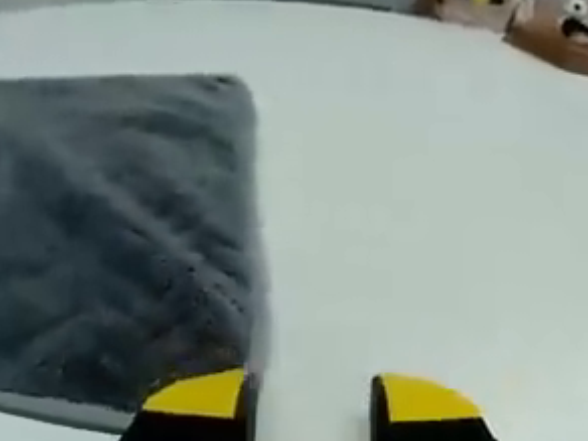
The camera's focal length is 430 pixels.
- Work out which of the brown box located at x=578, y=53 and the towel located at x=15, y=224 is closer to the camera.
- The towel, it seems.
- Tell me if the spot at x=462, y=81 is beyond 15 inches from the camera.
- Yes.
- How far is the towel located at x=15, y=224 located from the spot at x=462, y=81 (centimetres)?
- roughly 48.6 centimetres
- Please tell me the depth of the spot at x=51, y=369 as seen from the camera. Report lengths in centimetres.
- The spot at x=51, y=369 sits about 11.7 centimetres away.
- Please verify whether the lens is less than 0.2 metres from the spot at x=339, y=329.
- Yes.
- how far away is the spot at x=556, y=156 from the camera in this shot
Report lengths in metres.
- Close to 0.313 metres.
